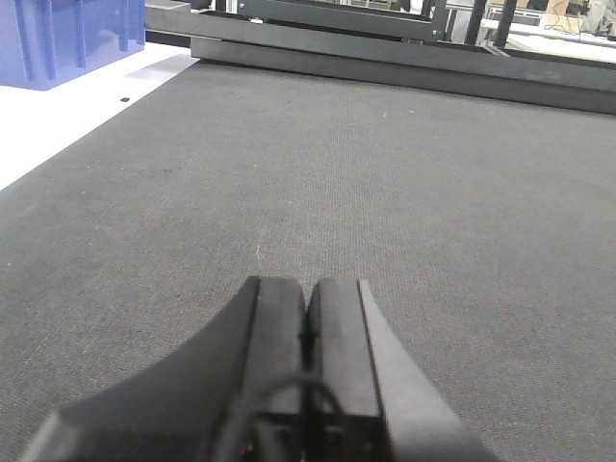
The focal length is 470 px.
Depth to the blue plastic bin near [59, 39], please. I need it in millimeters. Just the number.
763
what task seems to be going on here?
it's not clear, the gripper is just over an empty stretch of grey surface.
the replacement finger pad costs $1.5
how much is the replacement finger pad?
$1.5
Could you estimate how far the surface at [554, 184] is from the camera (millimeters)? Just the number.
581
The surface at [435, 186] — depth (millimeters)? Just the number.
536
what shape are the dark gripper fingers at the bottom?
tapered, narrower toward the tips
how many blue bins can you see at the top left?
just one
